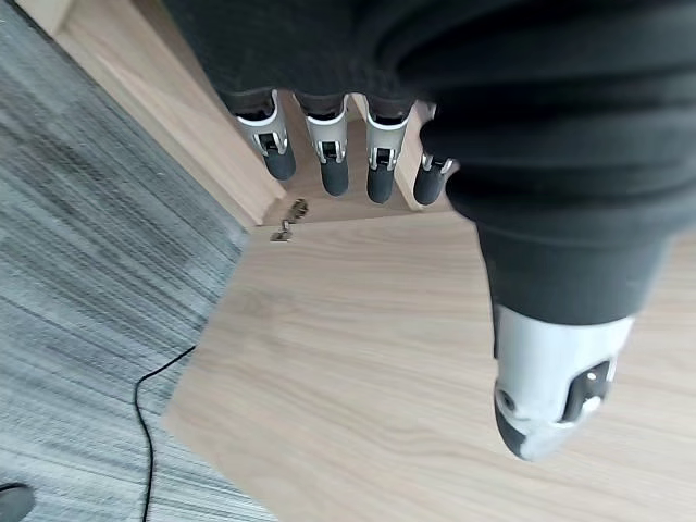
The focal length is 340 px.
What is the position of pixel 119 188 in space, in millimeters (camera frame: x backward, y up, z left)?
(-574, 154, 398)

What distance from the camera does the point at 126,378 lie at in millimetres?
606

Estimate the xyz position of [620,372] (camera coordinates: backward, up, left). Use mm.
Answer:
(-296, -80, -229)

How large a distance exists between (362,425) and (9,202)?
57.4 cm

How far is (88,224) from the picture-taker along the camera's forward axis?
54.7cm

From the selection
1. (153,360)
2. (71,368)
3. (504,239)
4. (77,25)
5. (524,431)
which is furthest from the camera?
(153,360)

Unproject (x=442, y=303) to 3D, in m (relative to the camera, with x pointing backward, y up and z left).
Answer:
(-0.413, -0.029, -0.105)

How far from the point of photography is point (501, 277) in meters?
0.066

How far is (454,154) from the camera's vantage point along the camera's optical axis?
0.062m

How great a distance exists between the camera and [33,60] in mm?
476

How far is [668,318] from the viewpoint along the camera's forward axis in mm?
295

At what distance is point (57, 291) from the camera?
52.3cm

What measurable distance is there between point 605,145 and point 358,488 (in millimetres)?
410

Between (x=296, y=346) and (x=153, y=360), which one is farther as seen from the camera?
(x=153, y=360)

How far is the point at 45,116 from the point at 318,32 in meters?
0.653

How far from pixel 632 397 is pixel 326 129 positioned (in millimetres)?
323

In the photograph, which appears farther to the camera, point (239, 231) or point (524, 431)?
point (239, 231)

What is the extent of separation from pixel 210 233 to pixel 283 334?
30.2cm

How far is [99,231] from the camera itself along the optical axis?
0.558 metres

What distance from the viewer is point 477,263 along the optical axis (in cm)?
41.1

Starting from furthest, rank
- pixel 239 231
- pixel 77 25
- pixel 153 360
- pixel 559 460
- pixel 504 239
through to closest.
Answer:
1. pixel 239 231
2. pixel 153 360
3. pixel 77 25
4. pixel 559 460
5. pixel 504 239

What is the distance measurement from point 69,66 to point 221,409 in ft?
1.877

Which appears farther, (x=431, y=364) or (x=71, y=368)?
(x=71, y=368)
